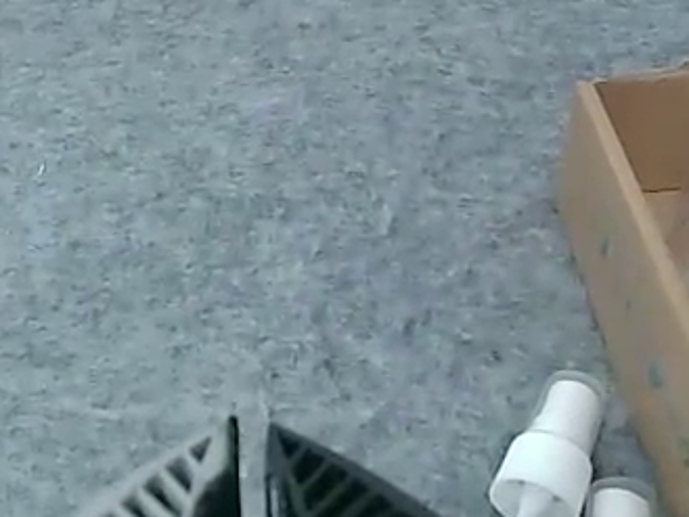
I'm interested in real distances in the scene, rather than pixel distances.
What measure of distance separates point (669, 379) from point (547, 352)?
50 mm

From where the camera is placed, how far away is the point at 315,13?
391mm

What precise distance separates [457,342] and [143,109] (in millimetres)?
152

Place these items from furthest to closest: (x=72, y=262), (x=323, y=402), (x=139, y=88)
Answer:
(x=139, y=88) > (x=72, y=262) > (x=323, y=402)

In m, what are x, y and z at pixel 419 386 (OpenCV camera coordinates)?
(0.022, 0.037, 0.270)

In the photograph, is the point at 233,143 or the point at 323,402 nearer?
the point at 323,402

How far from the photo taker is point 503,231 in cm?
30.9

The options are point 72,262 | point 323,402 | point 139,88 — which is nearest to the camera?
point 323,402

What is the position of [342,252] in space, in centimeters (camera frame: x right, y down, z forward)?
(-0.1, -0.2, 30.5)

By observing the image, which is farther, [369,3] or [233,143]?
[369,3]

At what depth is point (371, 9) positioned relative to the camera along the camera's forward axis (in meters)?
0.392

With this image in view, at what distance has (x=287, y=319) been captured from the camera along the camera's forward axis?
0.287 m

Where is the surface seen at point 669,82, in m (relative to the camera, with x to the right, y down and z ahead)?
(0.097, -0.053, 0.285)

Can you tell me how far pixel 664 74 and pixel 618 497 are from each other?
0.128m

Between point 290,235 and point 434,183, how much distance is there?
54 mm

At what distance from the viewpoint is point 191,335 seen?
28.3 centimetres

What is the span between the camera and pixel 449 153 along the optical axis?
1.099 ft

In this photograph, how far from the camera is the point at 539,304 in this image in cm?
28.9

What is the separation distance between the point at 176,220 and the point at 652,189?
0.159 m

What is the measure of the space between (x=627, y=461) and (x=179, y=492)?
0.577 feet

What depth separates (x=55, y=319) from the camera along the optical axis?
288 millimetres

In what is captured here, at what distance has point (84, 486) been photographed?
25.0 centimetres
